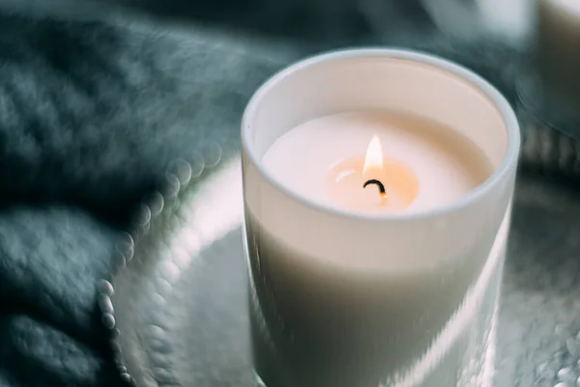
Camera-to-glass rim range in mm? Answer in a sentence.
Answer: Its depth is about 341mm.
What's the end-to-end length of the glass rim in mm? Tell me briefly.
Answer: Around 76mm long.
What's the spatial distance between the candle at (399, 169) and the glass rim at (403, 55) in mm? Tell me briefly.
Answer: Close to 35mm.
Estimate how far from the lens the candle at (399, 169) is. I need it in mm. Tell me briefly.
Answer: Depth: 350mm.
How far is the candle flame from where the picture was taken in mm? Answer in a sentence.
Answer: It's about 344mm away.
